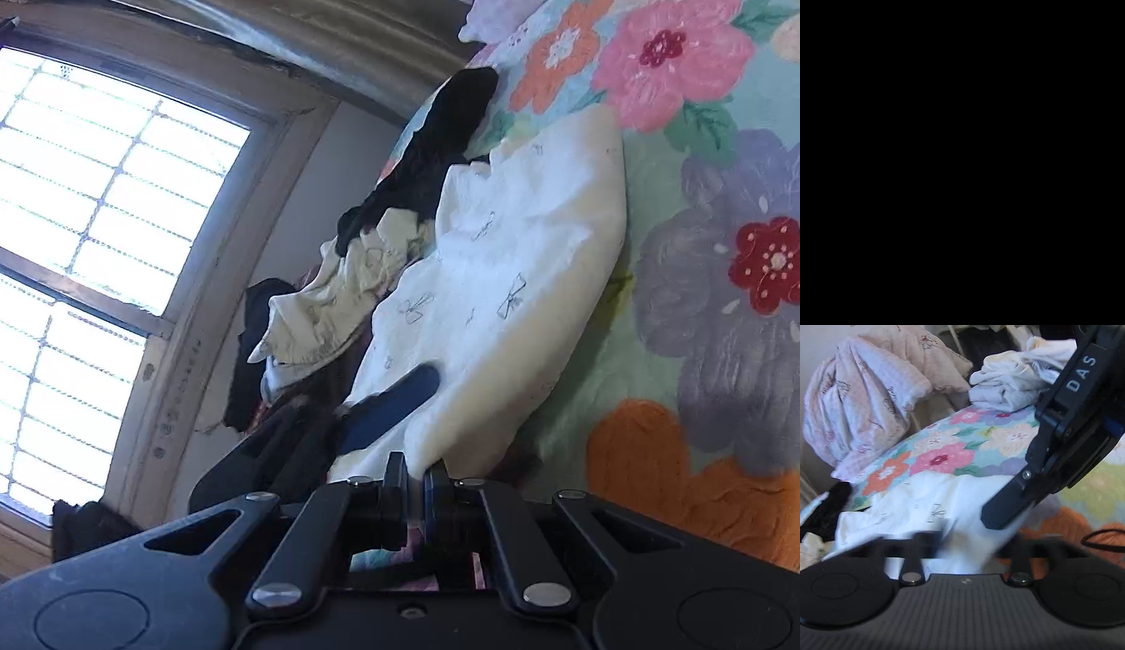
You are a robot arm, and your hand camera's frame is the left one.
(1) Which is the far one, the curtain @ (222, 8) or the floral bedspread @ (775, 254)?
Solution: curtain
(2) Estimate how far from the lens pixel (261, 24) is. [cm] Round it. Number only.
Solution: 101
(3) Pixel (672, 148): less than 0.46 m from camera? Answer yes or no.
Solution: Yes.
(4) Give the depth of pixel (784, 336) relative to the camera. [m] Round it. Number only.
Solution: 0.13
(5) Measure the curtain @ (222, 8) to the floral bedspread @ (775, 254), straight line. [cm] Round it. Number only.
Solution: 136
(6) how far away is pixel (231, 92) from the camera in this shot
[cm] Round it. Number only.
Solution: 121
